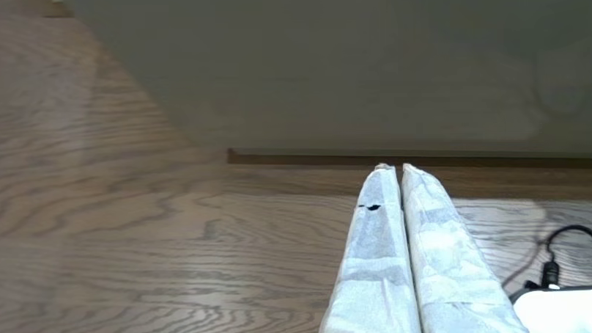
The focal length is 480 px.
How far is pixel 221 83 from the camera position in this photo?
69.6 centimetres

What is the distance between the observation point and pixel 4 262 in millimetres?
986

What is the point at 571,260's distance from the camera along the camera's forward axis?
0.84 metres

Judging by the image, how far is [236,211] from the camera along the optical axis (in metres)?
0.96

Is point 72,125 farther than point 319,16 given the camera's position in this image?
Yes

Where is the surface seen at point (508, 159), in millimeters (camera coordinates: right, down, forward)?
(427, -15, 926)

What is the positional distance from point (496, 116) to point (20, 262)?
918 mm

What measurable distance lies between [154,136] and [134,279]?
293 mm

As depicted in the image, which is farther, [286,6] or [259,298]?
[259,298]

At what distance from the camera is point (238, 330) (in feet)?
2.89

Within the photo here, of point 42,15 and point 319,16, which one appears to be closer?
point 319,16

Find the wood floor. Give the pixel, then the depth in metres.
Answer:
[71,265], 0.964 metres

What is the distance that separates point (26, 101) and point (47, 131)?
0.296 ft

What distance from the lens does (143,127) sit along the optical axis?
1.05 meters

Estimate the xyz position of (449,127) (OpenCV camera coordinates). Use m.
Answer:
(0.254, -0.064, 0.777)

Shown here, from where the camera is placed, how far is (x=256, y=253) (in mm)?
926

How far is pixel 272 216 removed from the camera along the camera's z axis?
948 millimetres

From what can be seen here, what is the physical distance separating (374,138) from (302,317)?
1.153ft
